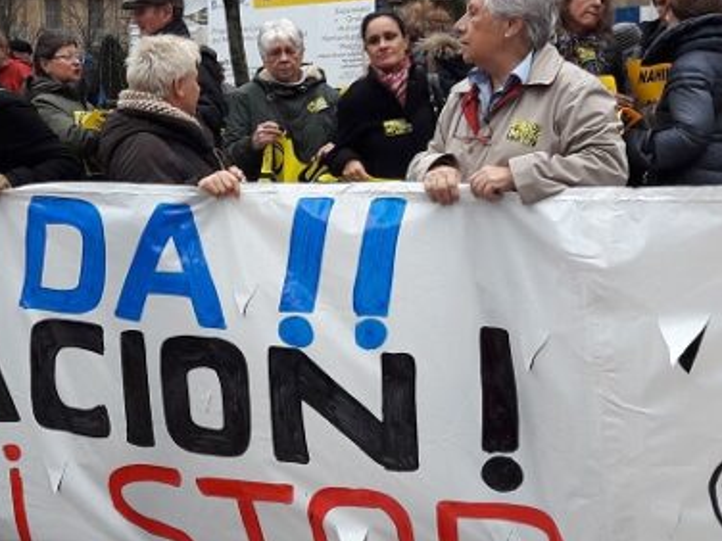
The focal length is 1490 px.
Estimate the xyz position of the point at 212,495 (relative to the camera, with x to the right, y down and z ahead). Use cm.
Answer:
(-46, 69, 458)

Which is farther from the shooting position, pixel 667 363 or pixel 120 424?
pixel 120 424

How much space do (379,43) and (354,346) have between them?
214 cm

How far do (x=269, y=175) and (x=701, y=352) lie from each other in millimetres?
3164

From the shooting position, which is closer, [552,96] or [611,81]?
[552,96]

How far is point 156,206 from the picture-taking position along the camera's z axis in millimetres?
4672

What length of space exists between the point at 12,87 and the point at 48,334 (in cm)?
341

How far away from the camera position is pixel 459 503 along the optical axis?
4.24 m

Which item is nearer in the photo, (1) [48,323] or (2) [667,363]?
(2) [667,363]

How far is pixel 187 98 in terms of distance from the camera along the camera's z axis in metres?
5.16

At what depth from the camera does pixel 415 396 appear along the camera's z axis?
4293mm

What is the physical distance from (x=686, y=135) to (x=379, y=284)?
1503 mm

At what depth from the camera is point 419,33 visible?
25.1 ft

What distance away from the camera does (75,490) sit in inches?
188

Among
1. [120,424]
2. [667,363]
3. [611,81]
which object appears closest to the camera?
[667,363]

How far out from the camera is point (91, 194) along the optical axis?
4791mm

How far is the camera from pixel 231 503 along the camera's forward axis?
455 centimetres

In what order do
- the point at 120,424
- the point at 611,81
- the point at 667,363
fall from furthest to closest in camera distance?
the point at 611,81 > the point at 120,424 > the point at 667,363

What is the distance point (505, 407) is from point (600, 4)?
2.47m

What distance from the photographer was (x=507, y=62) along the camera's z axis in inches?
177

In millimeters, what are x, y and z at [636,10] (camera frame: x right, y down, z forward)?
(2897, -2758, 15984)

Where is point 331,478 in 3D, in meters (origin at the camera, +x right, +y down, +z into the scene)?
(-0.09, 0.61, 4.39)

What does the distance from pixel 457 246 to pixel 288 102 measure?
284 centimetres
